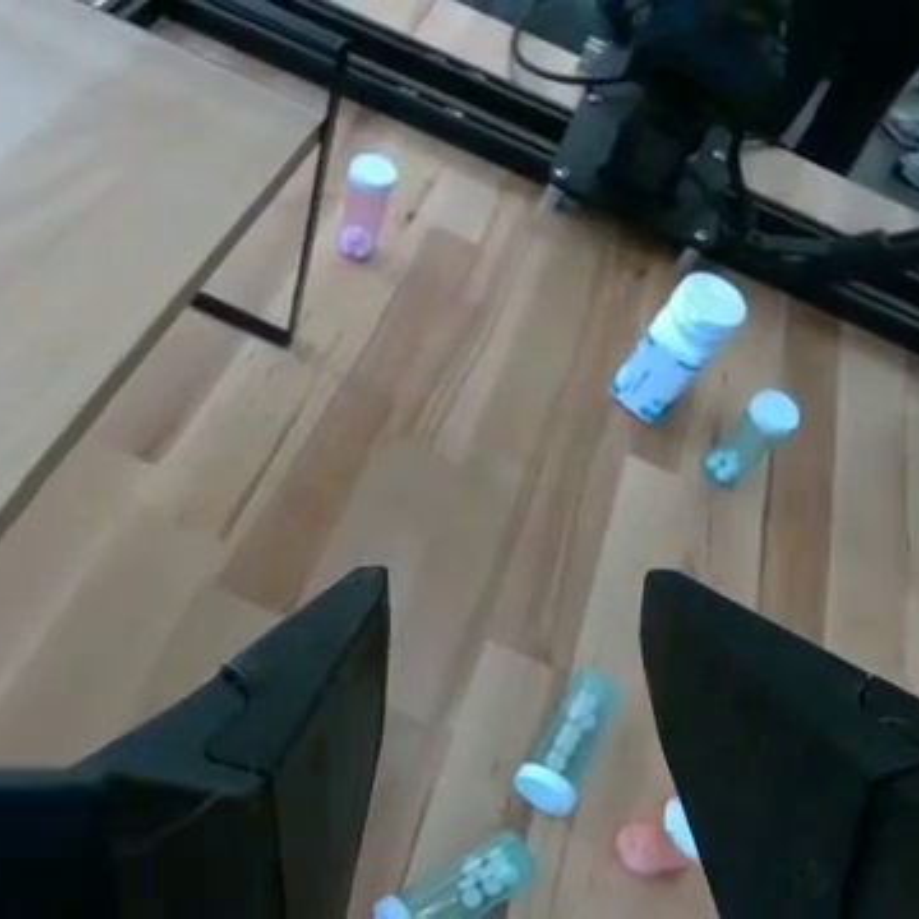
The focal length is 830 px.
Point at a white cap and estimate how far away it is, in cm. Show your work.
Pixel: (542, 787)
Endpoints: (518, 769), (569, 807)
Size in the image = sqrt((569 - 518)^2 + (807 - 769)^2) = 64 px
Actual size: about 2.7 cm
Distance from the camera = focal length * actual size / size in the image = 830 * 2.7 / 64 = 35.0 cm
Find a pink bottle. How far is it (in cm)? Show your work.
Pixel: (373, 174)
Endpoints: (347, 255), (378, 155)
Size in the image = sqrt((378 - 347)^2 + (255 - 155)^2) = 105 px
Actual size: about 6.3 cm
Distance from the camera = focal length * actual size / size in the image = 830 * 6.3 / 105 = 49.8 cm
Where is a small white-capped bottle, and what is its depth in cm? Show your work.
Pixel: (700, 317)
Endpoints: (622, 405), (728, 283)
Size in the image = sqrt((728 - 622)^2 + (405 - 283)^2) = 162 px
Actual size: about 9.1 cm
Distance from the camera = focal length * actual size / size in the image = 830 * 9.1 / 162 = 46.6 cm
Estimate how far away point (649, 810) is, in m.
0.371
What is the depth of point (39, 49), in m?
0.311
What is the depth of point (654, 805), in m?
0.373
